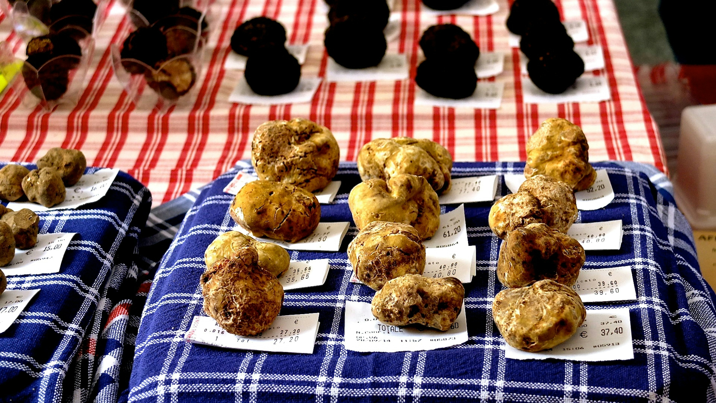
The estimate for the length of the receipt located at column 264, row 340 is 2 inches.
Of the black truffle located at column 354, row 45 and the truffle with cracked surface located at column 419, row 301, the camera is farther from the black truffle.
The segment joining the black truffle located at column 354, row 45 and the truffle with cracked surface located at column 419, row 301 has a length of 13 inches.
